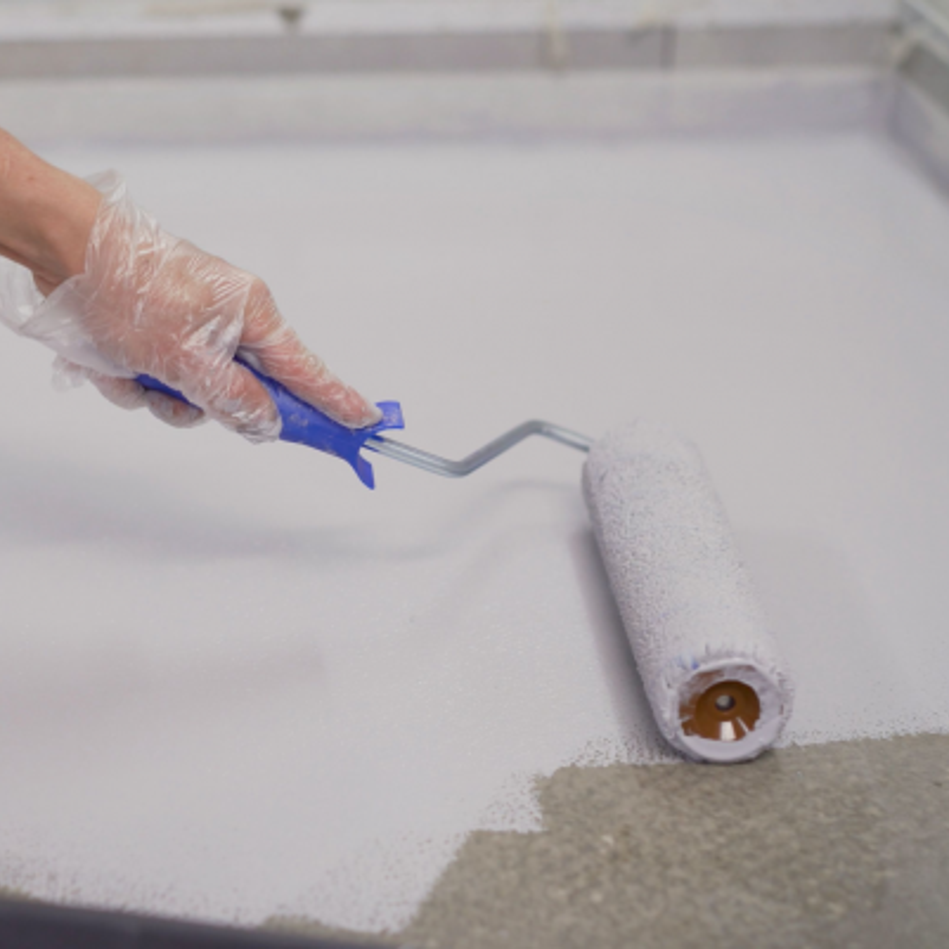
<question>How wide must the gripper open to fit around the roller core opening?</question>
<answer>approximately 3.3 centimetres</answer>
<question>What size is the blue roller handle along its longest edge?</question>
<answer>approximately 12.3 centimetres</answer>
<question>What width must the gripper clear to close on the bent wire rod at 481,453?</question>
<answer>approximately 0.8 centimetres</answer>
